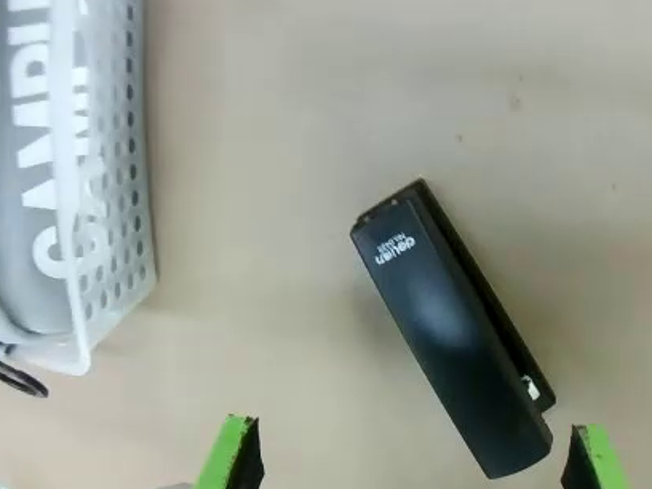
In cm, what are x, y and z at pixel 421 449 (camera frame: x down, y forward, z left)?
(10.1, 26.8, -4.5)

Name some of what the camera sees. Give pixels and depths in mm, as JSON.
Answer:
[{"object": "stapler", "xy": [456, 334], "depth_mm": 200}, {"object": "basket", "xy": [107, 101], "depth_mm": 228}]

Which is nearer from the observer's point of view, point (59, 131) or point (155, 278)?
point (59, 131)

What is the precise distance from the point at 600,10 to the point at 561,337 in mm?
139

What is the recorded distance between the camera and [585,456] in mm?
112

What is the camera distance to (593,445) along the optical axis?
4.46 inches

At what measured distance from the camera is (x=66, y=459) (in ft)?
1.122

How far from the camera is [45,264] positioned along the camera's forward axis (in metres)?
0.215

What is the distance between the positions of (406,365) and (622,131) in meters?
0.139

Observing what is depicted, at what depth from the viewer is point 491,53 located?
0.213m

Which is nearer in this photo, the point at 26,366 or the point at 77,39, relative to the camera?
the point at 77,39

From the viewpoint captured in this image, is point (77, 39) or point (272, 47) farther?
point (272, 47)

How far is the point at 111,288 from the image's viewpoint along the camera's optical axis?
0.237 meters

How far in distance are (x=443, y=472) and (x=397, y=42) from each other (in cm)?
20.3

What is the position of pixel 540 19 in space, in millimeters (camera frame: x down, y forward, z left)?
(-89, 204, -83)

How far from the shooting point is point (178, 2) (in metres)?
0.241

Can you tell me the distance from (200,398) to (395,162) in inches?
6.33

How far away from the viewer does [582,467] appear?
113 mm
